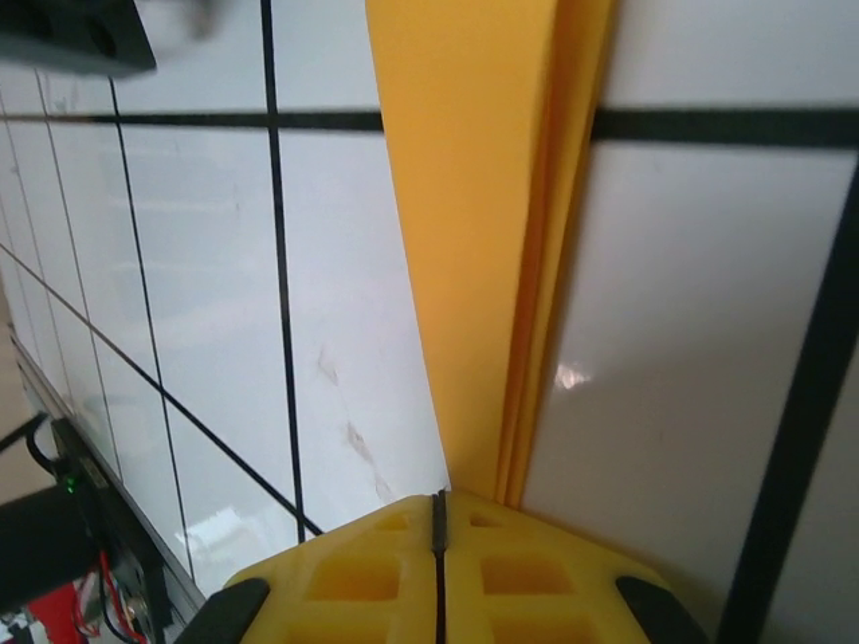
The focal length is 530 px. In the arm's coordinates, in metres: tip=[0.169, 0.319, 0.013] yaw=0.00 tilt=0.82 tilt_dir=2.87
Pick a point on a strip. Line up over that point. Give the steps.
Strip: at (834, 328)
Where the gripper would land: (457, 512)
Error right in the image ~ 0.049 m
Error up in the image ~ 0.044 m
Image right, in the arm's axes = (cos(yaw), sin(yaw)) = (cos(0.00), sin(0.00)) = (1.000, 0.000)
Image up, in the arm's axes = (-sin(yaw), cos(yaw)) = (0.000, 1.000)
Move = error right * image right + error up * image up = 0.049 * (1.000, 0.000) + 0.044 * (0.000, 1.000) = (0.049, 0.044) m
Goal = tip + move = (0.169, 0.319) + (0.049, 0.044) = (0.218, 0.363) m
Length of the move = sqrt(0.049**2 + 0.044**2) = 0.066 m
Lined up to begin with (within 0.02 m)? 0.066 >= 0.02, so no
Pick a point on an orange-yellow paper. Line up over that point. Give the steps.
Orange-yellow paper: at (487, 126)
Where the gripper would land: (457, 512)
Error right in the image ~ 0.010 m
Error up in the image ~ 0.065 m
Image right, in the arm's axes = (cos(yaw), sin(yaw)) = (cos(0.00), sin(0.00)) = (1.000, 0.000)
Image up, in the arm's axes = (-sin(yaw), cos(yaw)) = (0.000, 1.000)
Move = error right * image right + error up * image up = 0.010 * (1.000, 0.000) + 0.065 * (0.000, 1.000) = (0.010, 0.065) m
Goal = tip + move = (0.169, 0.319) + (0.010, 0.065) = (0.179, 0.384) m
Length of the move = sqrt(0.010**2 + 0.065**2) = 0.066 m
Lined up to begin with (within 0.02 m)? 0.066 >= 0.02, so no
